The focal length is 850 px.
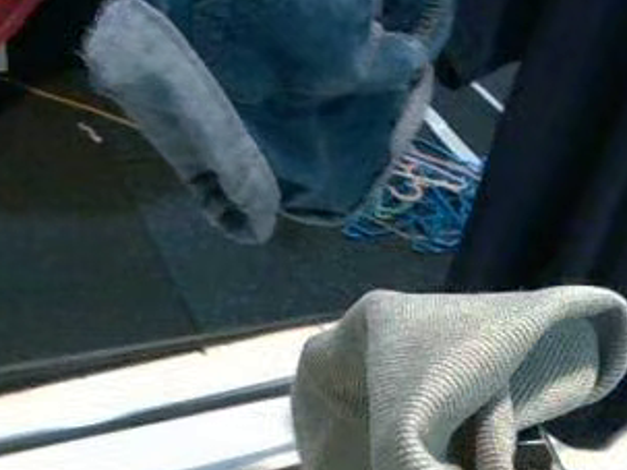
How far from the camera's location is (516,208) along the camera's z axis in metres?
0.77

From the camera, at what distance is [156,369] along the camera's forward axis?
109.4 centimetres

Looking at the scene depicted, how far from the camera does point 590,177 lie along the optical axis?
74.6 cm

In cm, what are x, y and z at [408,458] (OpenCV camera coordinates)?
(0.8, 2.0, 7.2)

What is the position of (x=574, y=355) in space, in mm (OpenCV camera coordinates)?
(30, 14, 94)

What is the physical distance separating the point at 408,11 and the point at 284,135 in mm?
137

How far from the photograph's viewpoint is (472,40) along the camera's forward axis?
0.73 m

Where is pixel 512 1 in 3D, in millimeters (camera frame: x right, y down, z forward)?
(167, -196, 706)

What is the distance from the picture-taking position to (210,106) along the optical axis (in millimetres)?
397

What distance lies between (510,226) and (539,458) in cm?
71.3

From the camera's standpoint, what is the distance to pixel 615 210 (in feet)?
2.47

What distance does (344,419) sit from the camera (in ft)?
0.39

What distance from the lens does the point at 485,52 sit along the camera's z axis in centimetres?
73.5

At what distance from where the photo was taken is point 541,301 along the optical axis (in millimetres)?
88

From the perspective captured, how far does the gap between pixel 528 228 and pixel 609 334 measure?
705 mm
